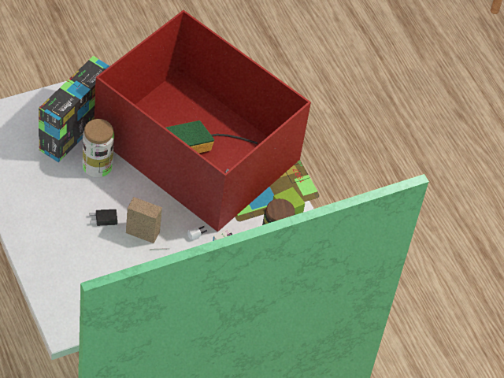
(1) I'd like to know the distance between the point at 280,84 and the plug at 195,232. No need to be exact.
Solution: 0.4m
(2) Distance of the point at 480,79 from the lens? No need to be exact.
Solution: 5.3m
(3) For this image, determine the depth of the jar at 98,148. No need to be exact.
Solution: 3.9m
(4) Can you tell how far the box at 143,220 is from the camera? No need to be exact.
Solution: 3.8m
(5) I need the actual distance from the box at 143,220 to the jar at 98,148, not the on-screen one. No need to be exact.
Solution: 0.2m
(6) So how far is the point at 461,360 from the point at 234,78? No need to be exact.
Solution: 1.1m
